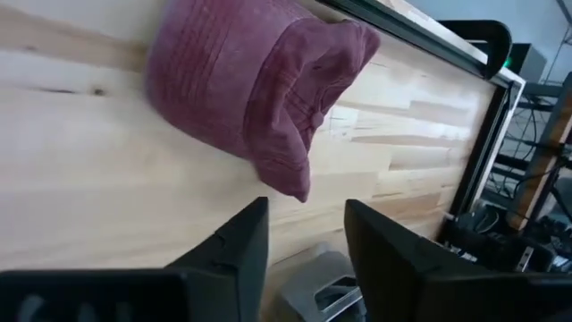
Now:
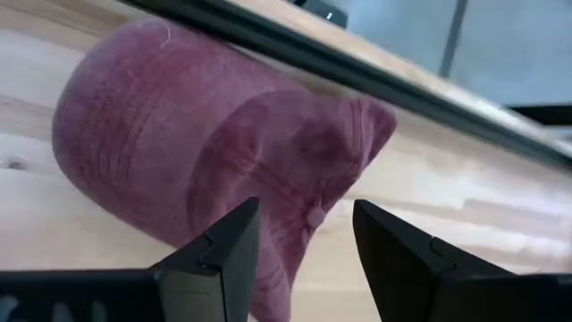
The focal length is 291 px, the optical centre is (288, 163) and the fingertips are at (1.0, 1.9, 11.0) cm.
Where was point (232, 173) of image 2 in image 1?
[285, 87]
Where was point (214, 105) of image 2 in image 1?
[265, 33]
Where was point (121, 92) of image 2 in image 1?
[201, 26]
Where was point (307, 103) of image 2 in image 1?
[329, 30]
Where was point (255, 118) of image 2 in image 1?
[296, 44]
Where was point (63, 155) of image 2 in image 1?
[152, 80]
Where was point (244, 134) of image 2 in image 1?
[292, 57]
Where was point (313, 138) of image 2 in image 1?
[327, 58]
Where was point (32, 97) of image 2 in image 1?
[109, 29]
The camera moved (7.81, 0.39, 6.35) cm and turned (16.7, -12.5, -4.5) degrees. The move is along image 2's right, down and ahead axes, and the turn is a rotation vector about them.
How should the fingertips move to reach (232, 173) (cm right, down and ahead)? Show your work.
Same point in image 1: (285, 87)
Lens distortion: small
With the camera's turn undone = (285, 87) rotated by (-16.7, 12.5, 4.5) degrees = (351, 176)
Parallax in x = 351 − 232 = 119 px
Pixels from centre = 351 − 288 = 63 px
Depth = (focal length × move right − pixels from centre × move ahead) ÷ parallax = (291 × 7.81 − 63 × 6.35) ÷ 119 = (2272.71 − 400.05) ÷ 119 = 1872.66 ÷ 119 = 15.7 cm
Right of the camera = (x − centre x) × depth ÷ focal length = (232 − 288) × 15.7 ÷ 291 = -3.0 cm
Down from the camera = (y − centre y) × depth ÷ focal length = (173 − 163) × 15.7 ÷ 291 = 0.5 cm
Offset = (right, down, depth) − fingertips = (-3.0, 0.5, 15.7) − (1.0, 1.9, 11.0) = (-4.0, -1.4, 4.7) cm
If I closed now, would that point be between the fingertips? no
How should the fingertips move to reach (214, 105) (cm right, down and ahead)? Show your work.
Same point in image 1: (265, 33)
Lens distortion: small
With the camera's turn undone = (265, 33) rotated by (-16.7, 12.5, 4.5) degrees = (335, 126)
Parallax in x = 335 − 214 = 121 px
Pixels from centre = 335 − 288 = 47 px
Depth = (focal length × move right − pixels from centre × move ahead) ÷ parallax = (291 × 7.81 − 47 × 6.35) ÷ 121 = (2272.71 − 298.45) ÷ 121 = 1974.26 ÷ 121 = 16.3 cm
Right of the camera = (x − centre x) × depth ÷ focal length = (214 − 288) × 16.3 ÷ 291 = -4.1 cm
Down from the camera = (y − centre y) × depth ÷ focal length = (105 − 163) × 16.3 ÷ 291 = -3.2 cm
Offset = (right, down, depth) − fingertips = (-4.1, -3.2, 16.3) − (1.0, 1.9, 11.0) = (-5.1, -5.1, 5.3) cm
If I closed now, would that point be between the fingertips? no
